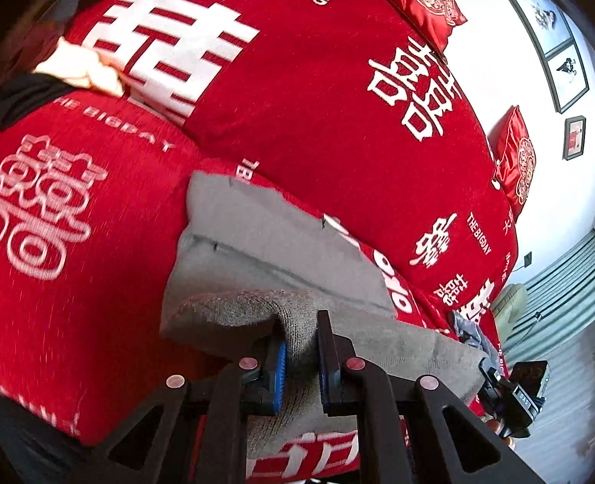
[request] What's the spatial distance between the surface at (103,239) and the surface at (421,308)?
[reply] about 88.0 centimetres
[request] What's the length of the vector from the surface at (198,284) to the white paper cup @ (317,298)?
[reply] not in the image
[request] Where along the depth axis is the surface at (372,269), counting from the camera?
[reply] about 51.7 centimetres
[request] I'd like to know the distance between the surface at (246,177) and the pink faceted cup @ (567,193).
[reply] not in frame
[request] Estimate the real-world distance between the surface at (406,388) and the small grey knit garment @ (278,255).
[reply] about 28.6 centimetres
